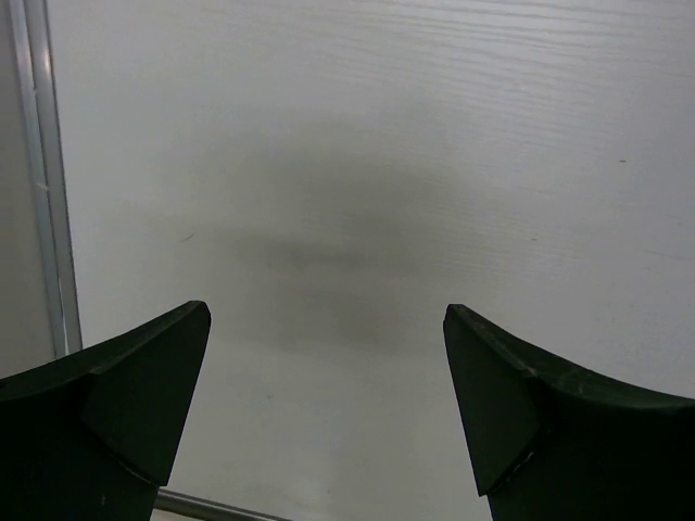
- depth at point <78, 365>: 4 inches.
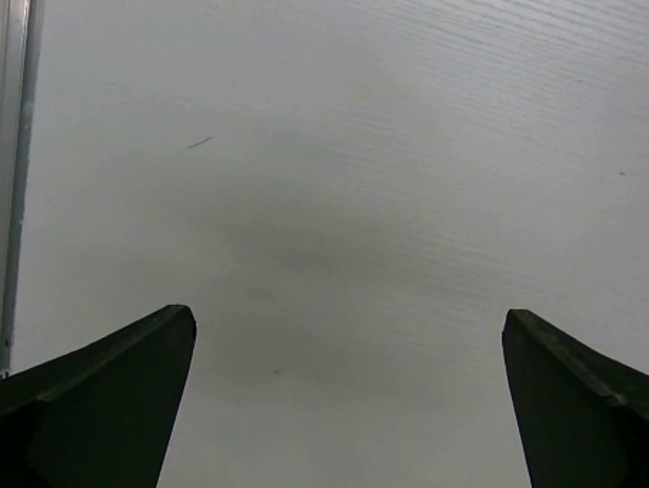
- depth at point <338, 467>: 14 inches.
